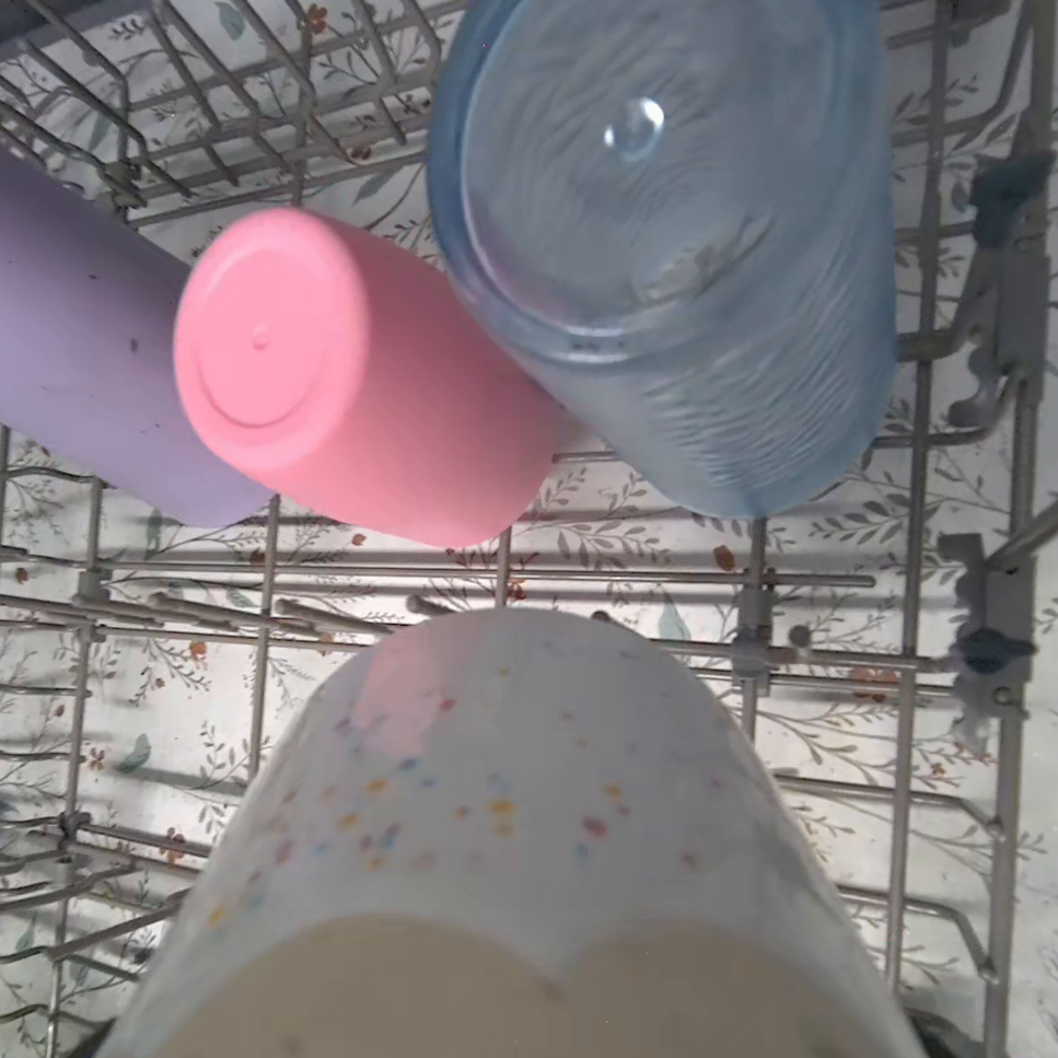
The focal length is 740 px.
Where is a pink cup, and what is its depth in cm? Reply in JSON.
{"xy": [352, 393], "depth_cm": 16.9}
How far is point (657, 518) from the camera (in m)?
0.282
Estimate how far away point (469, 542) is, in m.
0.255
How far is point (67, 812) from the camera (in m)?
0.391
